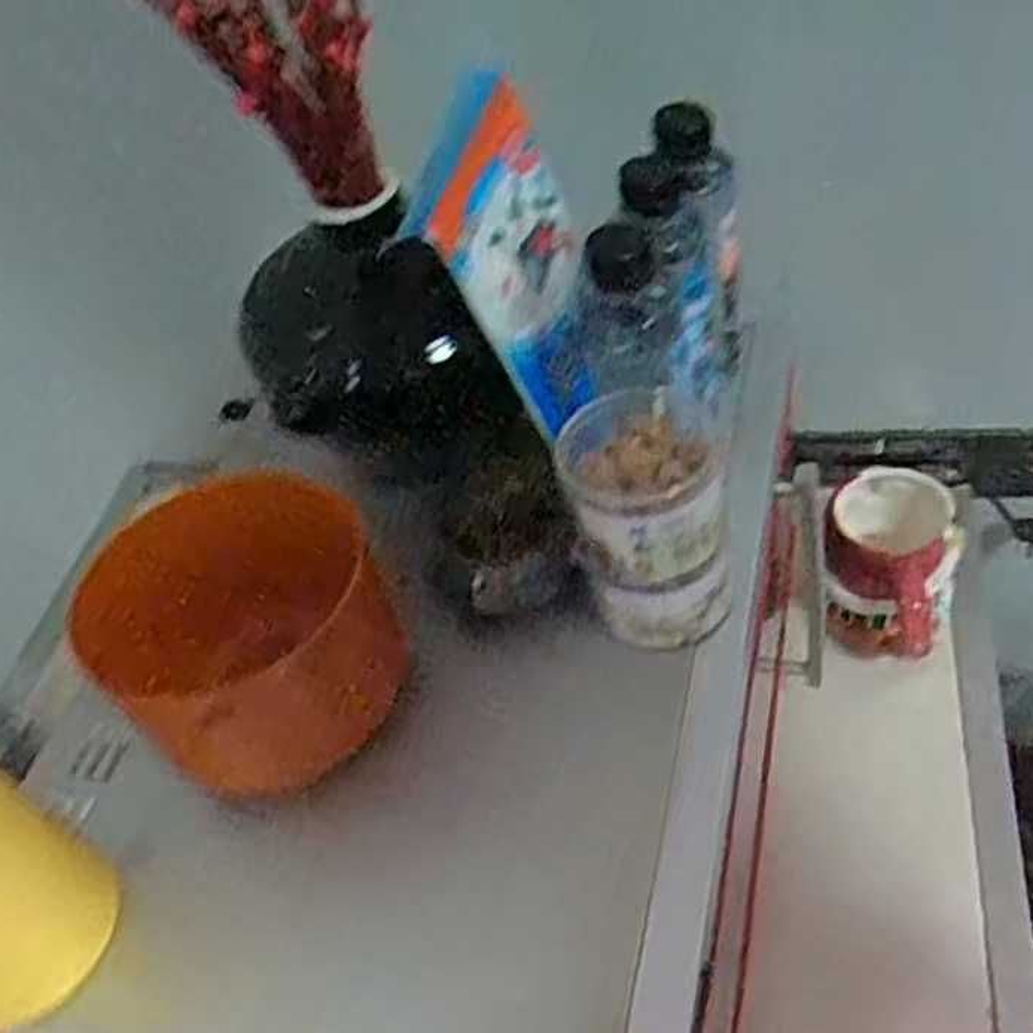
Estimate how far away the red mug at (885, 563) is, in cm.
85.1
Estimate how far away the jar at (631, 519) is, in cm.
52.9
